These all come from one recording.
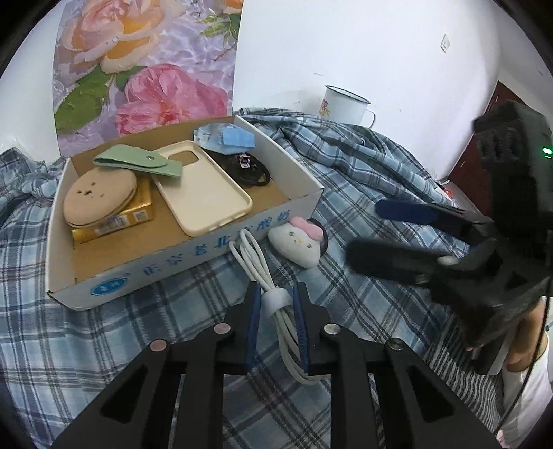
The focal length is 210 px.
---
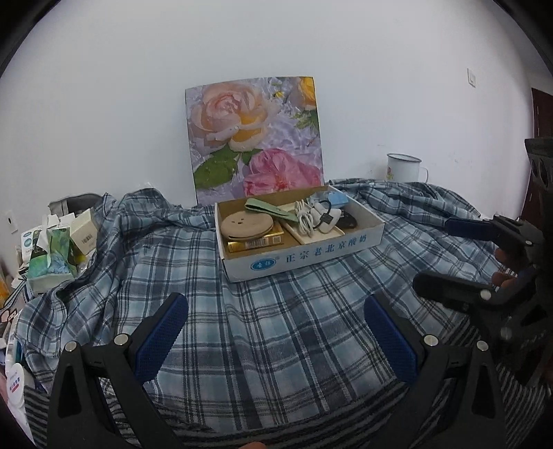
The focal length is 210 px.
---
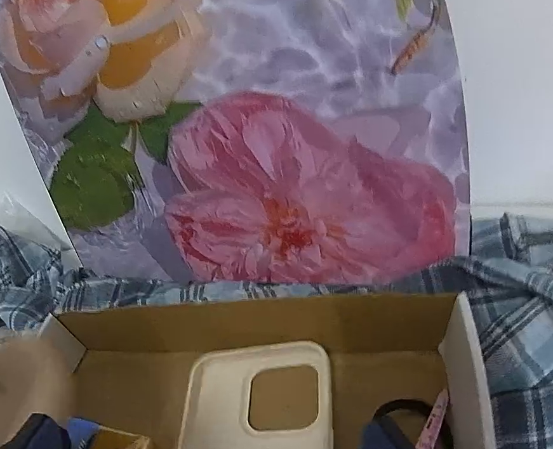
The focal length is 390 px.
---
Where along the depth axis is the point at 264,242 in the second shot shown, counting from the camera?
Roughly 31.7 cm
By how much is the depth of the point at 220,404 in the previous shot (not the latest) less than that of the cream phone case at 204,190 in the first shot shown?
7.8 cm
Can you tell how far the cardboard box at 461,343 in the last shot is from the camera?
Roughly 14.3 cm
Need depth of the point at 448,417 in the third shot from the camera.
Roughly 14.4 cm
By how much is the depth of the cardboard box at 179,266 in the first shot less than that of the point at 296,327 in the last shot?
4.5 cm
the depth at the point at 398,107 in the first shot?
Roughly 64.9 cm
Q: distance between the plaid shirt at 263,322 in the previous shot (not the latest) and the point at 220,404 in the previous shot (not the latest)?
Roughly 9.9 cm
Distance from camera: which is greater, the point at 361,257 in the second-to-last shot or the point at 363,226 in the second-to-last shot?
The point at 363,226 in the second-to-last shot
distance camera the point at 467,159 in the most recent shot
Roughly 17.6 cm
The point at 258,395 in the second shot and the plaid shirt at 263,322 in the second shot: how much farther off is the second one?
Roughly 8.1 cm
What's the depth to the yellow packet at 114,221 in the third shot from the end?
Roughly 14.4 cm
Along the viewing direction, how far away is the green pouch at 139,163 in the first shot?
Roughly 16.4 cm
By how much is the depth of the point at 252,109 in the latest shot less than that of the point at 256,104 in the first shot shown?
19.3 cm
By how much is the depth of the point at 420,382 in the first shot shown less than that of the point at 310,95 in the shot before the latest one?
36.5 cm
